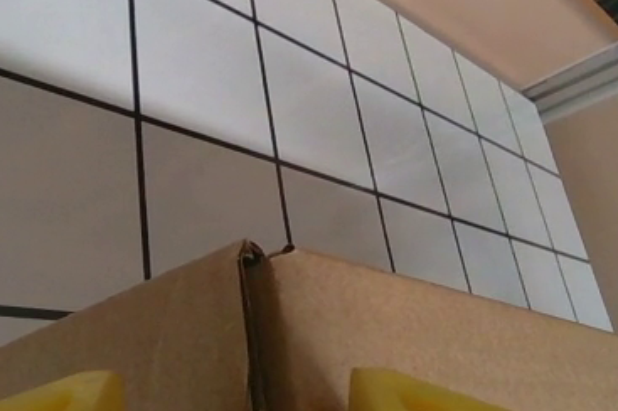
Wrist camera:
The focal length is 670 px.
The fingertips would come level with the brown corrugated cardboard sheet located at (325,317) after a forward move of 1.2 cm.
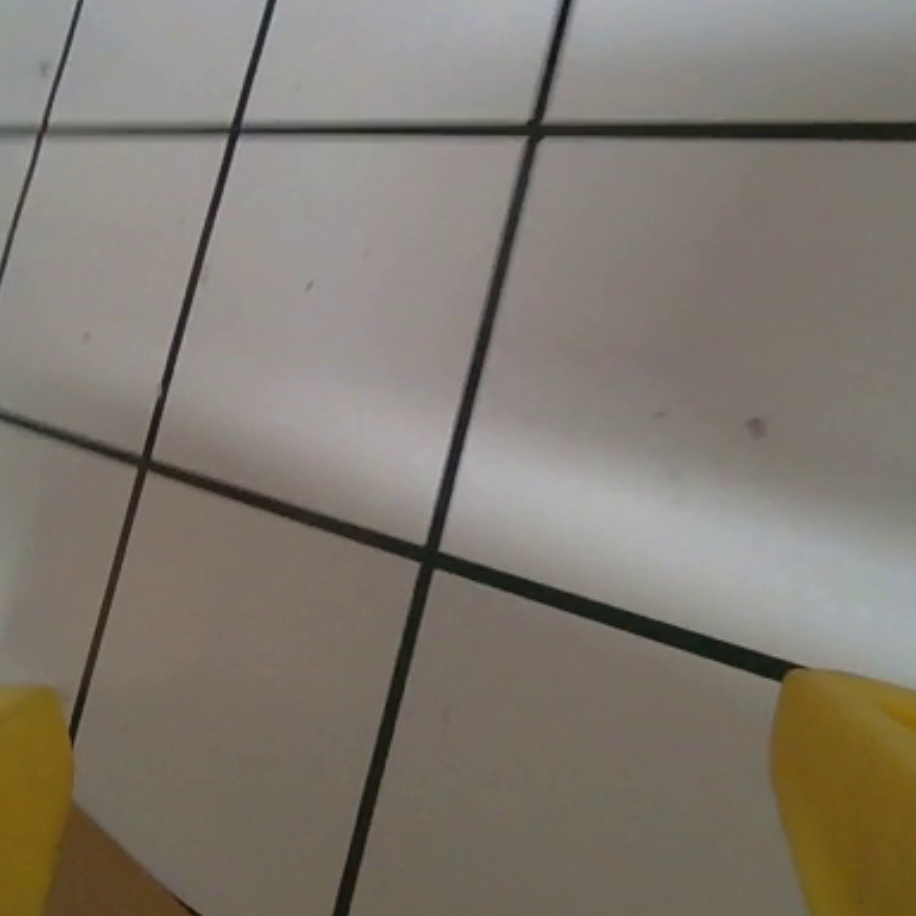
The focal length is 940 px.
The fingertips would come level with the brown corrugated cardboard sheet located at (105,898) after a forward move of 8.0 cm.
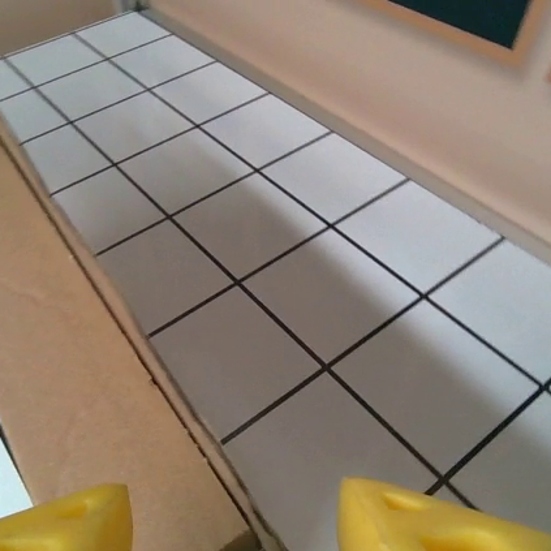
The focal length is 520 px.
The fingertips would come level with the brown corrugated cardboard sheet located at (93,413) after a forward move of 6.4 cm.
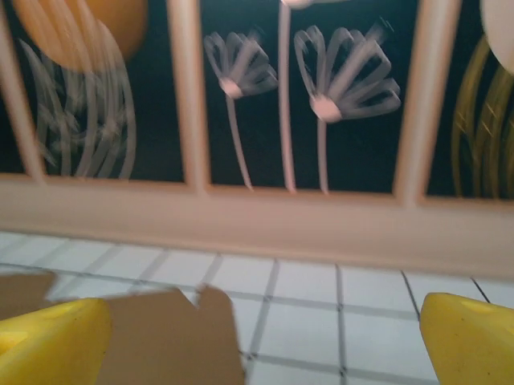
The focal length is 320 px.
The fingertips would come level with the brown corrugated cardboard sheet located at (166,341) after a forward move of 19.1 cm.
